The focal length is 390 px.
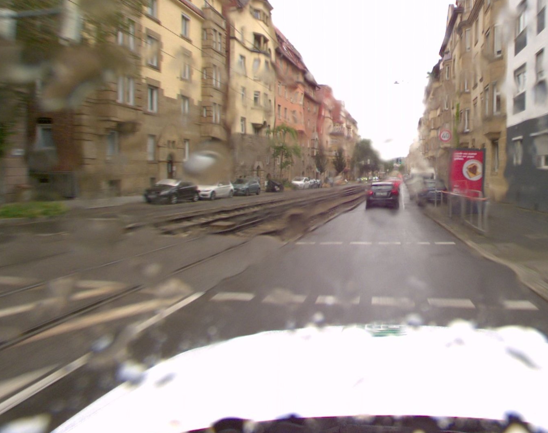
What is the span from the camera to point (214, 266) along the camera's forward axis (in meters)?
7.24

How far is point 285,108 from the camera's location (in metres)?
59.5

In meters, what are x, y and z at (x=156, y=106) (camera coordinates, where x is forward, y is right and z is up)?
(30.33, -8.05, 7.86)

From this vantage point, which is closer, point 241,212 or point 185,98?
point 241,212

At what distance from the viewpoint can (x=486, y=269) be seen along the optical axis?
5.79 m

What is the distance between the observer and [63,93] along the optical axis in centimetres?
2428

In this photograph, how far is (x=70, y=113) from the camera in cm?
2431

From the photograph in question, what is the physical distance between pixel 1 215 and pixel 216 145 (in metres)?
24.8

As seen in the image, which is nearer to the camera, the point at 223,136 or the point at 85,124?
the point at 85,124

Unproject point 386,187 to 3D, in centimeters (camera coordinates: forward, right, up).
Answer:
(1877, 556, 139)

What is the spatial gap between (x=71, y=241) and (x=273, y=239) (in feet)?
14.4

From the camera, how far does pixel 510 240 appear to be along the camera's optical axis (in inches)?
305

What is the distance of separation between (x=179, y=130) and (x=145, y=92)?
4.48 meters

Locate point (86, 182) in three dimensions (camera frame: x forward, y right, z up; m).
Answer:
(24.77, -9.91, 2.02)

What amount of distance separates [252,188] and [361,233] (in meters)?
25.6

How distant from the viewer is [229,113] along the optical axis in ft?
139

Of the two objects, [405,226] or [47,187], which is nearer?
[405,226]

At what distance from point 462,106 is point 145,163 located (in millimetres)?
24536

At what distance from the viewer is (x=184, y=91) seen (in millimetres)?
33198

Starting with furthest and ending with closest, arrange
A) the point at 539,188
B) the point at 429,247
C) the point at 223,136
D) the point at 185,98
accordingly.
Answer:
1. the point at 223,136
2. the point at 185,98
3. the point at 539,188
4. the point at 429,247

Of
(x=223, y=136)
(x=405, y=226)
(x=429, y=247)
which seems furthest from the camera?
(x=223, y=136)

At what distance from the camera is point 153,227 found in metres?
14.1

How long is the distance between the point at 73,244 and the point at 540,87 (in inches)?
641
